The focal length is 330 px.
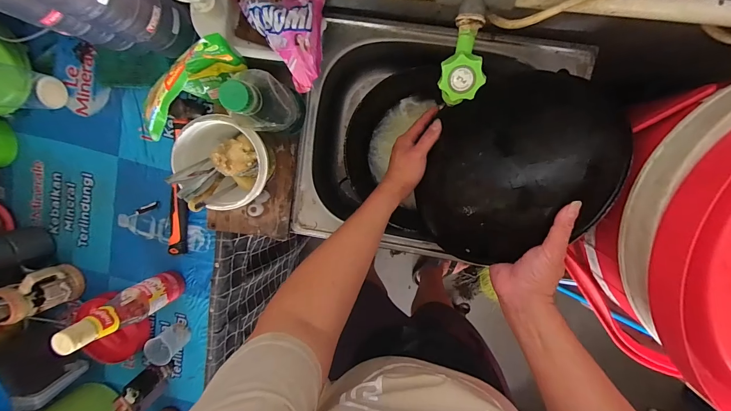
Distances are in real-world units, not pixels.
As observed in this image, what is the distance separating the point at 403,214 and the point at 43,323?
82.5 cm

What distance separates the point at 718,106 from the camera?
34.5 centimetres

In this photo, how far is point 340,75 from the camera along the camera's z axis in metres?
0.67

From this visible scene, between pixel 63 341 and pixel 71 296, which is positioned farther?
pixel 71 296

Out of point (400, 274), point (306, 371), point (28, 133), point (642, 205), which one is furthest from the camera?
point (400, 274)

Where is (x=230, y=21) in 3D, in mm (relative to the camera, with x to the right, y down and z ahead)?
(-206, -281, 496)

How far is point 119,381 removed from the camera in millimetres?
733

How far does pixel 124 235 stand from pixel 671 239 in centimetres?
88.2

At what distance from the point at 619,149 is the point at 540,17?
18.0 cm

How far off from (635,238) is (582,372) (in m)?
0.17

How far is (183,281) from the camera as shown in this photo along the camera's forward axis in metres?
0.65

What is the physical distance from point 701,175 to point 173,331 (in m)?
0.86

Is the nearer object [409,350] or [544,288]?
[544,288]

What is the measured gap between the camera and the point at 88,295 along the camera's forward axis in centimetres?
68.9

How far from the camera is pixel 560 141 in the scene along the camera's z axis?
0.38 meters

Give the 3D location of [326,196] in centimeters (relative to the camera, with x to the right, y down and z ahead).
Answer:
(-7.8, -1.8, 65.1)

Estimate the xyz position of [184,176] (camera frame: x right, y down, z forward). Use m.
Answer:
(-0.268, -0.042, 0.482)

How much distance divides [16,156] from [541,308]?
3.178ft

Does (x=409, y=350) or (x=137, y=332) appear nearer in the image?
(x=409, y=350)

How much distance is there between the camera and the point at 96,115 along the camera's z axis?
62.1cm

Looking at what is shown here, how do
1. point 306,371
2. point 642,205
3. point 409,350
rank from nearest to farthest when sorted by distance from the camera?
point 306,371 < point 642,205 < point 409,350

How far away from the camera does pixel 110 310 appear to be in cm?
51.9

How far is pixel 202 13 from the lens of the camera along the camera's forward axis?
46.8 cm
